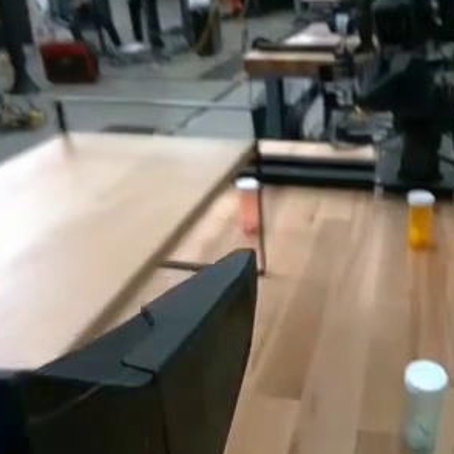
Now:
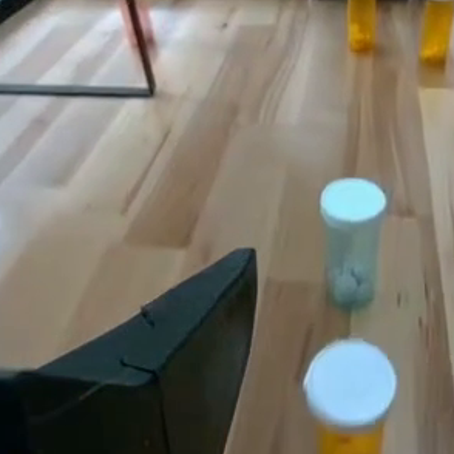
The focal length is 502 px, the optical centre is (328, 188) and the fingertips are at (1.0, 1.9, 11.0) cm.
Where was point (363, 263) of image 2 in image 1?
[428, 419]
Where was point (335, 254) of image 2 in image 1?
[407, 411]
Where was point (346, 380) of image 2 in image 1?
out of view
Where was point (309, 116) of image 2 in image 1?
[382, 299]
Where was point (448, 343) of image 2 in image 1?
out of view
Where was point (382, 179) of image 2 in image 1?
[441, 358]
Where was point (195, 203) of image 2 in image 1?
[303, 363]
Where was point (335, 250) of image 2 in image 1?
[413, 410]
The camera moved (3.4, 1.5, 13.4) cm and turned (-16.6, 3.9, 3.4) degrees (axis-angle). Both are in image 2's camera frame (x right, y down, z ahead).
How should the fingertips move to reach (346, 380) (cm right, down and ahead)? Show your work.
Match in image 1: out of view, so can't triangulate
Estimated depth ≈ 14.0 cm
Right of the camera = (x − centre x) × depth / focal length = (346 − 328) × 14.0 / 502 = 0.5 cm
Down from the camera = (y − centre y) × depth / focal length = (380 − 188) × 14.0 / 502 = 5.4 cm
From the fingertips = (right, down, depth) − fingertips = (0.5, 5.4, 14.0) − (1.0, 1.9, 11.0) = (-0.5, 3.5, 3.0) cm
Between the fingers? no
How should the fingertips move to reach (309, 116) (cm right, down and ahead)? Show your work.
Match in image 1: (382, 299)
Lens distortion: small
Without the rotation = (382, 299) rotated by (16.6, -3.9, -3.4) degrees = (349, 149)
Disparity in x = 349 − 309 = 40 px
Pixels from centre = 349 − 328 = 21 px
Depth = (focal length × move right − pixels from centre × move ahead) / disparity = (502 × 3.4 − 21 × 13.4) / 40 = (1706.8 − 281.4) / 40 = 1425.4 / 40 = 35.6 cm
Right of the camera = (x − centre x) × depth / focal length = (309 − 328) × 35.6 / 502 = -1.3 cm
Down from the camera = (y − centre y) × depth / focal length = (116 − 188) × 35.6 / 502 = -5.1 cm
From the fingertips = (right, down, depth) − fingertips = (-1.3, -5.1, 35.6) − (1.0, 1.9, 11.0) = (-2.3, -7.0, 24.6) cm
Between the fingers? no
